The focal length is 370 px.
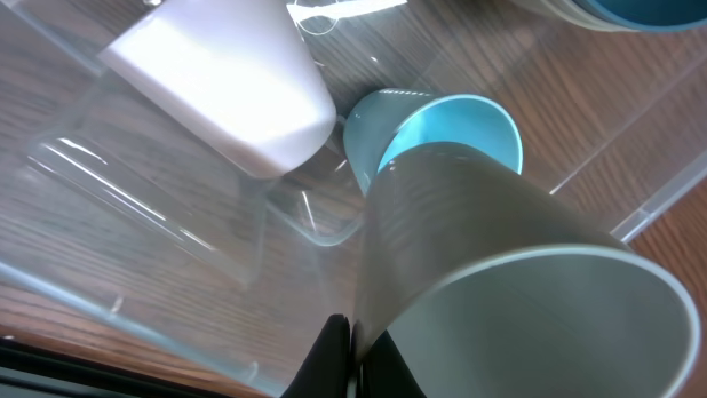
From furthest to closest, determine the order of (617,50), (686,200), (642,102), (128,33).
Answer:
(686,200)
(642,102)
(617,50)
(128,33)

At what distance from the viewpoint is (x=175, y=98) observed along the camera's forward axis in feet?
0.451

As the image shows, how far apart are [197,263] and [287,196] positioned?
0.077 meters

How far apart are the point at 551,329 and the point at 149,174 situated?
8.63 inches

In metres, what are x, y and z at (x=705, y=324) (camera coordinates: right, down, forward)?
(0.479, 0.171, 0.494)

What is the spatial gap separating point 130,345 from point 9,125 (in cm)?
16.3

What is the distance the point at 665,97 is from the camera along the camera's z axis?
305mm

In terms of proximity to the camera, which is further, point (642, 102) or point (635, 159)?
point (635, 159)

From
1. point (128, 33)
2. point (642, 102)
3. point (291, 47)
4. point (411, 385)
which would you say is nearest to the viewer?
point (411, 385)

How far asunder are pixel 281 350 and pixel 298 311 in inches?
1.62

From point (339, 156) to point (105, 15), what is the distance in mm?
144

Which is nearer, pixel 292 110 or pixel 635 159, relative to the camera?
pixel 292 110

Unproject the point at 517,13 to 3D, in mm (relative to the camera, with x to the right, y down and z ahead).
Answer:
(107, -121, 240)

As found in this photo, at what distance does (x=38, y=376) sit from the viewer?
0.788 ft

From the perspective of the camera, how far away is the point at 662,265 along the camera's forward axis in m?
0.408

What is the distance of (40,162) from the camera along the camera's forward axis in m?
0.203

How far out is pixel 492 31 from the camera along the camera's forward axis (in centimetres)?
24.0

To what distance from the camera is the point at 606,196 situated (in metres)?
0.336

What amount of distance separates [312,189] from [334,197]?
0.017 m

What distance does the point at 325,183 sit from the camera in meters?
0.254

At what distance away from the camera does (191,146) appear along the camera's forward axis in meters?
0.221

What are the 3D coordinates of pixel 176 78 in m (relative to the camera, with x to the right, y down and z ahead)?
(-0.063, -0.043, 0.133)
